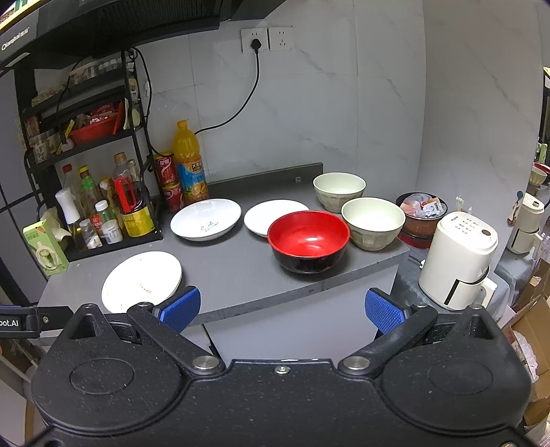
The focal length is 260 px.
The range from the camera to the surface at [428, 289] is 70.5 cm.
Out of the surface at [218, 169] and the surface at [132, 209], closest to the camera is the surface at [132, 209].
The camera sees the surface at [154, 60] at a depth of 56.9 cm.
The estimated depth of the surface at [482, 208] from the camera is 79.8 cm.
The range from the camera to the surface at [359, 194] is 66.6 cm.
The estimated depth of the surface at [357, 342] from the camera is 72.2 cm.
